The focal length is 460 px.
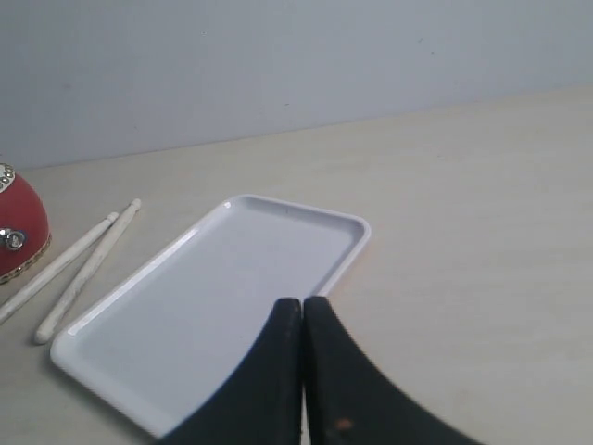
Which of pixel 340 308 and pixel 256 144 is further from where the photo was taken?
pixel 256 144

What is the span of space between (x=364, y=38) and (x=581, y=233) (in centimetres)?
36.1

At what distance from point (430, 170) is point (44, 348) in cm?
42.2

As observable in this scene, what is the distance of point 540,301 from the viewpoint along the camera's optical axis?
0.336 metres

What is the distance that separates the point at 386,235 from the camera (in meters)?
0.434

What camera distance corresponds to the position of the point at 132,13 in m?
0.617

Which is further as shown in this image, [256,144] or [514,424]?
[256,144]

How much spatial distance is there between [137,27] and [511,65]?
0.505 metres

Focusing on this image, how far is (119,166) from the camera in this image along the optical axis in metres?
0.709

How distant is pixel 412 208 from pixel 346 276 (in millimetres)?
117

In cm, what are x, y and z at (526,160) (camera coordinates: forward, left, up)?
(49.4, -24.8, 4.7)

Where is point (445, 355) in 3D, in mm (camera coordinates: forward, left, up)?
(314, -102, -103)

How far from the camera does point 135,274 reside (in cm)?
44.9

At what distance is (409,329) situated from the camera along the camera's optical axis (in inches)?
13.33

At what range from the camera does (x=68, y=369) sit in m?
0.363

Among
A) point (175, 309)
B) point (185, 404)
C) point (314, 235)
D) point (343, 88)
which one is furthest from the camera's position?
point (343, 88)

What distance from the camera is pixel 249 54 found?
2.076 ft

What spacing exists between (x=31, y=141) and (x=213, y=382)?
1.971 ft

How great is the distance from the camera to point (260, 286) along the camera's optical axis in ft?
1.343

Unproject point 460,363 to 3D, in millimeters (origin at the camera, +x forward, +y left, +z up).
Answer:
(307, -110, -106)

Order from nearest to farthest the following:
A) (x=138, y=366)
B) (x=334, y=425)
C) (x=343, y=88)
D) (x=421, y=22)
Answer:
(x=334, y=425) < (x=138, y=366) < (x=421, y=22) < (x=343, y=88)

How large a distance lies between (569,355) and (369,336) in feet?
0.423

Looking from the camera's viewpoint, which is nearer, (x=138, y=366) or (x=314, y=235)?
(x=138, y=366)
